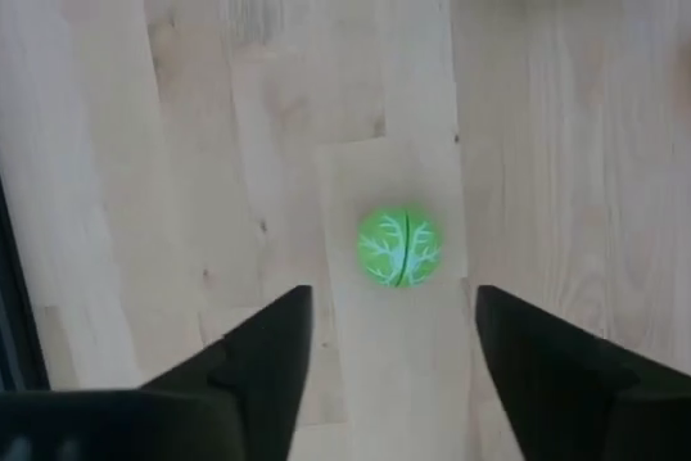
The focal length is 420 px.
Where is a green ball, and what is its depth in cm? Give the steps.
Position in the image: (401, 239)
Edge pixels: (357, 247), (441, 247)
Span in pixels = 441 - 357 = 84 px
True span ≈ 4.9 cm
Depth = focal length · true span / span in pixels = 420 · 4.9 / 84 = 24.5 cm
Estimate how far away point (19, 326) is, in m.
0.28
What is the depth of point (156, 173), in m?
0.27
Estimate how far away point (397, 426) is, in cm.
29.7
